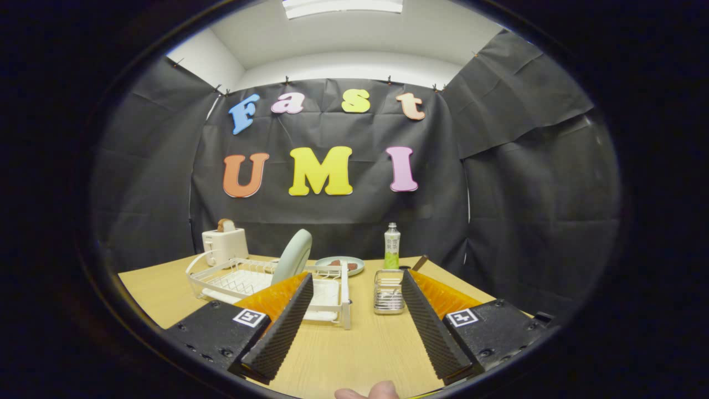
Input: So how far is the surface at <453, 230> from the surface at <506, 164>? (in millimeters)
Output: 538
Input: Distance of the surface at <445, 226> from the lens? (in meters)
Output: 0.954
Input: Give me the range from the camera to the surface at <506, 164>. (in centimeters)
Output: 63.0
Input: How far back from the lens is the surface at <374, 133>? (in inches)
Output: 40.1
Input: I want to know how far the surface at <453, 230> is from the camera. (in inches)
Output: 37.3
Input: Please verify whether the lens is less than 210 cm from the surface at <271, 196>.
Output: Yes
